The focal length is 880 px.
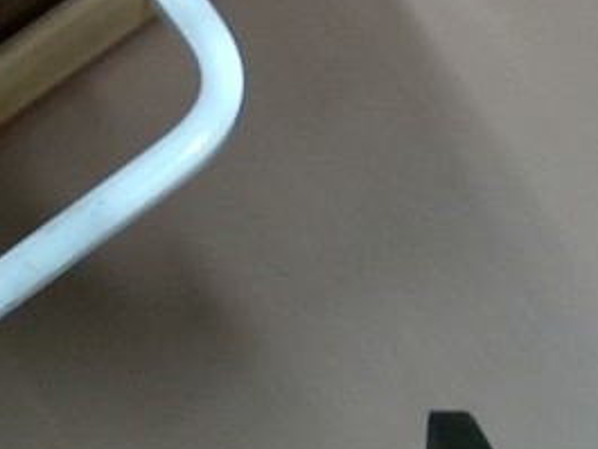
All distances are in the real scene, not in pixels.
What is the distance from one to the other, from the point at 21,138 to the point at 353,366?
136mm

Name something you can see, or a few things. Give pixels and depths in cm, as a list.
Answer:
- white bar (71, 229): 15.4 cm

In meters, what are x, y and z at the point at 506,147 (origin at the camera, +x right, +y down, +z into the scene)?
(0.071, -0.027, 0.307)

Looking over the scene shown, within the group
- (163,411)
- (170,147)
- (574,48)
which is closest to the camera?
(170,147)

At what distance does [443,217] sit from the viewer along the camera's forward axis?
303 millimetres

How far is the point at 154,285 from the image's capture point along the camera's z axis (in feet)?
0.963

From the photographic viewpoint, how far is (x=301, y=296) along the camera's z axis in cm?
29.7

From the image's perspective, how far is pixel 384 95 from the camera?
30.5 centimetres

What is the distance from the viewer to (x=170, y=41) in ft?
0.989

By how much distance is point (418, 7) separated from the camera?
1.013ft

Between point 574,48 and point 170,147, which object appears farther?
point 574,48

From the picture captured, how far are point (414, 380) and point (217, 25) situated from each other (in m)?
0.169

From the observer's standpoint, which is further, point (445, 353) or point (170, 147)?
point (445, 353)

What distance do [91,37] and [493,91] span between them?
0.172m

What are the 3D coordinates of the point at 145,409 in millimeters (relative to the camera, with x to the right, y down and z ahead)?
(-50, 60, 290)

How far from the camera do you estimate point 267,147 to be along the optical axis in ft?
0.985

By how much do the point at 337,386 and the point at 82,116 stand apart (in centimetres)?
12.5

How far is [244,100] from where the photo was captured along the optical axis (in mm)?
302
